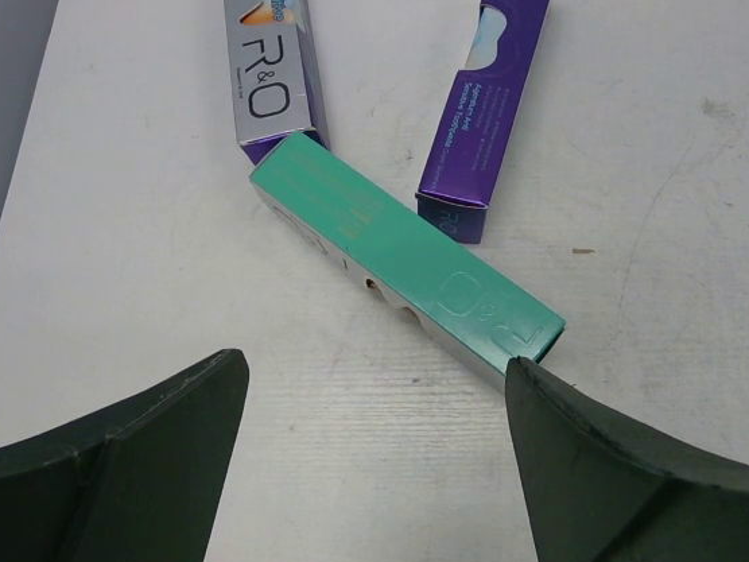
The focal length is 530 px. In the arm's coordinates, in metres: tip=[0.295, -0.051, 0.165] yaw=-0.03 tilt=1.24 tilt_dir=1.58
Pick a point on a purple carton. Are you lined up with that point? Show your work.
Purple carton: pixel (468, 151)
Where the gripper would land if lowered straight down: (415, 432)
Gap right in the picture ≈ 0.032 m
Gap up in the picture ≈ 0.141 m
Picture right, in the arm's axes = (cos(yaw), sin(yaw)) = (cos(-0.03), sin(-0.03)) = (1.000, -0.030)
Picture up, in the arm's axes = (-sin(yaw), cos(yaw)) = (0.030, 1.000)
Move = gap right * picture right + gap up * picture up = 0.032 * (1.000, -0.030) + 0.141 * (0.030, 1.000) = (0.036, 0.140) m
New position = tip + move = (0.295, -0.051) + (0.036, 0.140) = (0.331, 0.089) m
Length of the move = sqrt(0.036^2 + 0.140^2) = 0.145 m
Lined up (within 0.02 m)? 0.145 >= 0.02, so no
